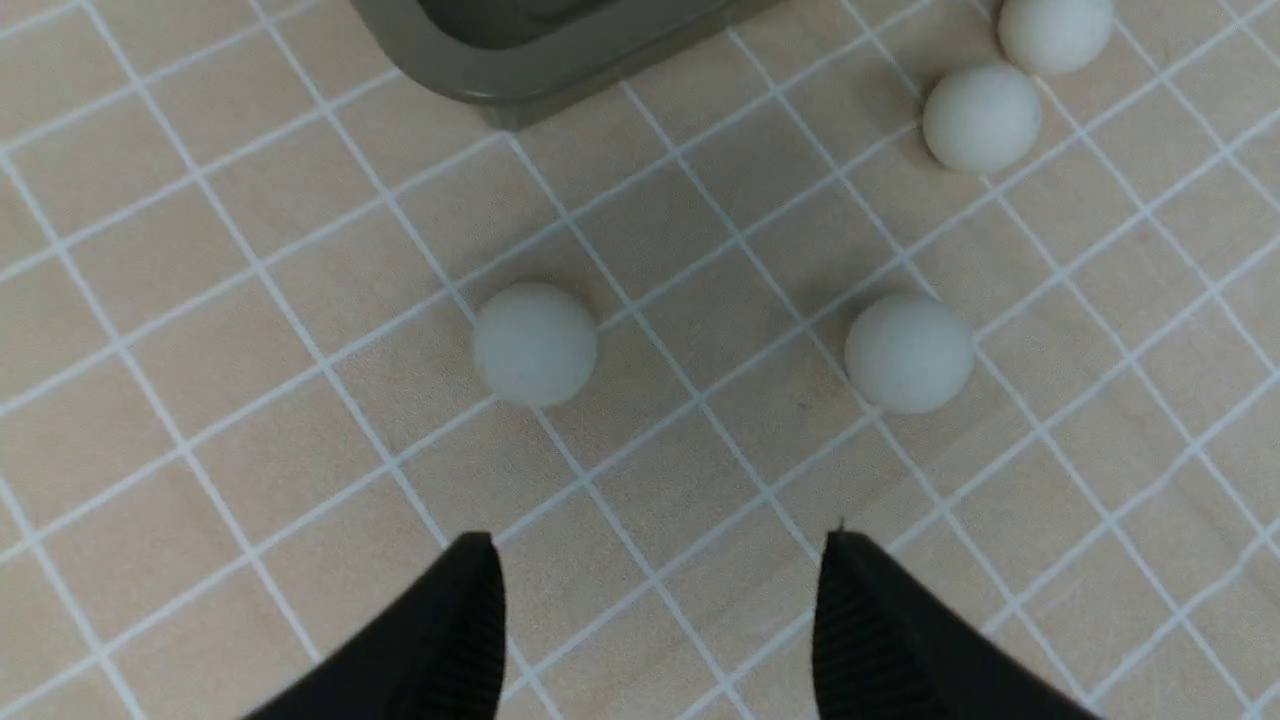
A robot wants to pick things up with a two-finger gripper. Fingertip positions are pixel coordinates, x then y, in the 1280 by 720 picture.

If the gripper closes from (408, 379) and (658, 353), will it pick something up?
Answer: Yes

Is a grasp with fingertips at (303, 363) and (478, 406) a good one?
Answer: No

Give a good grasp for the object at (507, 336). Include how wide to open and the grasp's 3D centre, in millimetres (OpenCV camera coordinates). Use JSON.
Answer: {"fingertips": [[443, 354], [624, 362]], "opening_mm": 59, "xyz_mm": [-36, -4, 297]}

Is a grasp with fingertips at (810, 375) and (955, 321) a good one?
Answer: Yes

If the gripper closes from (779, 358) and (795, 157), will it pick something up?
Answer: No

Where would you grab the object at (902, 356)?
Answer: [[838, 292], [947, 437]]

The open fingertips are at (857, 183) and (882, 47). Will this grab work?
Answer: No

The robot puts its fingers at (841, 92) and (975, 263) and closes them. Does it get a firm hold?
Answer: No

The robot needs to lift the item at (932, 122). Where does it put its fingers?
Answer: [[899, 87], [1025, 193]]

